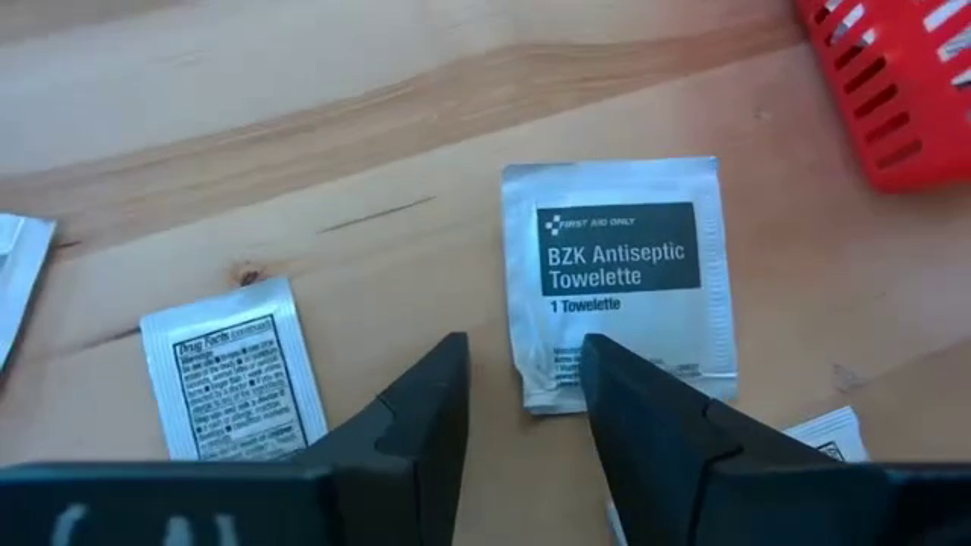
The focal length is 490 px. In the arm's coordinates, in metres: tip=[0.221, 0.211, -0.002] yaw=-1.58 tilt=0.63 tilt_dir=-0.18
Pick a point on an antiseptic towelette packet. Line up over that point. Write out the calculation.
Antiseptic towelette packet: at (621, 273)
Going straight down, the gripper lands at: (534, 364)
Error right in the image ~ 0.017 m
Error up in the image ~ 0.017 m
Image right, in the arm's axes = (cos(yaw), sin(yaw)) = (cos(-1.58), sin(-1.58)) = (-0.009, -1.000)
Image up, in the arm's axes = (-sin(yaw), cos(yaw)) = (1.000, -0.009)
Move = error right * image right + error up * image up = 0.017 * (-0.009, -1.000) + 0.017 * (1.000, -0.009) = (0.017, -0.017) m
Goal = tip + move = (0.221, 0.211) + (0.017, -0.017) = (0.238, 0.194) m
Length of the move = sqrt(0.017**2 + (-0.017)**2) = 0.024 m
Lined up already (within 0.02 m)? 0.024 >= 0.02, so no
